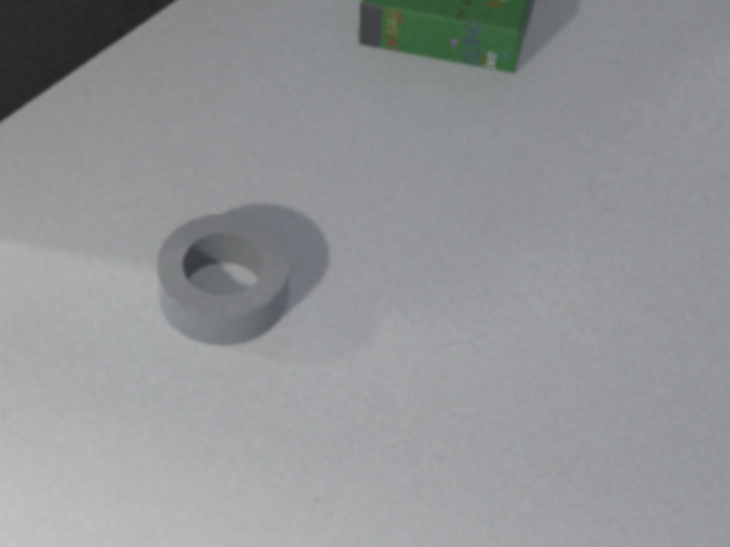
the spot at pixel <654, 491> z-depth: 98.3 centimetres.
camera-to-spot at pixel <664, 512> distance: 97.7 centimetres.
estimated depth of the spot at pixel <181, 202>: 106.6 centimetres.
